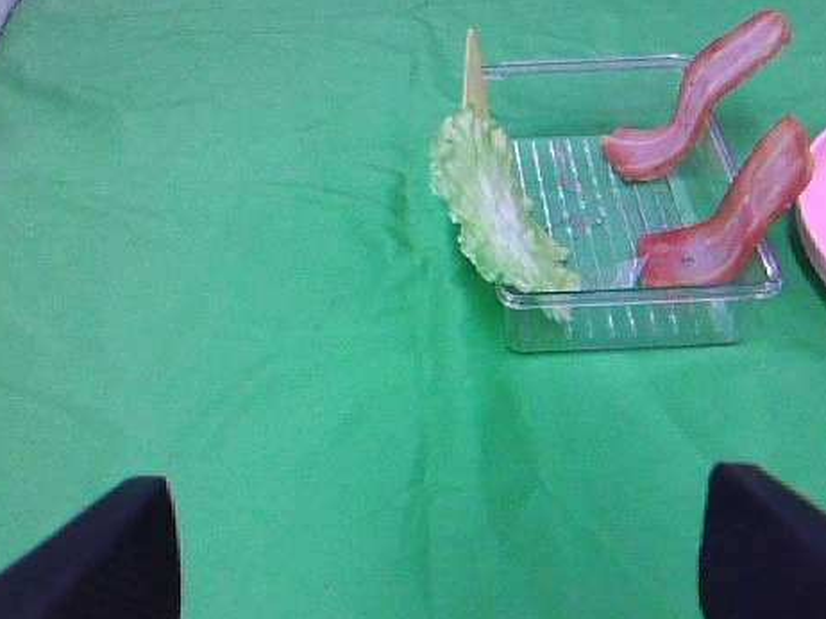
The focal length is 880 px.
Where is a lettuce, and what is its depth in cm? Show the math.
Location: (503, 240)
Edge pixels: (445, 122), (537, 290)
Span in pixels = sqrt((537 - 445)^2 + (290 - 122)^2) = 192 px
True span ≈ 9.4 cm
Distance from the camera = focal length * true span / span in pixels = 880 * 9.4 / 192 = 43.1 cm
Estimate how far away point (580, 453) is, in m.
0.410
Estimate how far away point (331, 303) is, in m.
0.473
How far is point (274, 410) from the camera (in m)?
0.429
